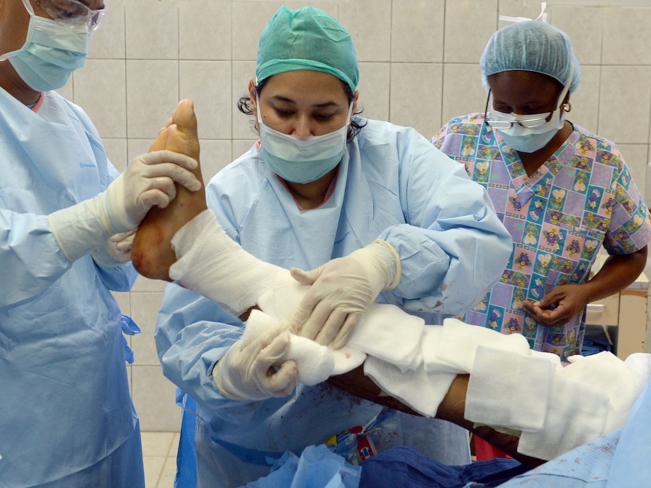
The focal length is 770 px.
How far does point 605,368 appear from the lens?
116 centimetres

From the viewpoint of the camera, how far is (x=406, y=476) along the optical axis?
1077mm

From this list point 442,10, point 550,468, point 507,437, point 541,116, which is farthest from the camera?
point 442,10

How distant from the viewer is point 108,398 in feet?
4.76

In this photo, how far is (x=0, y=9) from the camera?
4.44 feet

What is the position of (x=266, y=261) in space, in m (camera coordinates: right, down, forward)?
(-0.10, 0.03, 1.33)

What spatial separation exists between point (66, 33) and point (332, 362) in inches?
29.5

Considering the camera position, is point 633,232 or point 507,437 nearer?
point 507,437

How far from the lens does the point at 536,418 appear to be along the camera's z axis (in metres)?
1.13

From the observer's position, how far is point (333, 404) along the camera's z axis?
4.31ft

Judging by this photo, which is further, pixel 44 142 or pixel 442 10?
pixel 442 10

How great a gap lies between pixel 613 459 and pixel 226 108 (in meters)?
2.29

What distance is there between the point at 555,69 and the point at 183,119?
106 centimetres

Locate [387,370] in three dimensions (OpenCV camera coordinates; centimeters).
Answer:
(10, 20, 120)

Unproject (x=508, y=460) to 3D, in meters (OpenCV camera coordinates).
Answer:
(0.28, 0.33, 1.17)

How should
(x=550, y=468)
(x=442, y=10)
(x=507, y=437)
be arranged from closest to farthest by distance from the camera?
(x=550, y=468) → (x=507, y=437) → (x=442, y=10)

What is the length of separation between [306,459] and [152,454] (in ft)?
7.22

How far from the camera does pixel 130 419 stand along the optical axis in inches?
61.5

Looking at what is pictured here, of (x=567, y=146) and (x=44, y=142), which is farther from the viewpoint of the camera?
(x=567, y=146)

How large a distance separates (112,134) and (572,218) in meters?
1.84

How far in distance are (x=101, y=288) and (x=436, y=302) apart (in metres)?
0.65

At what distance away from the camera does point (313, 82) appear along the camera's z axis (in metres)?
1.27

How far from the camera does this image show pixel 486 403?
1148mm
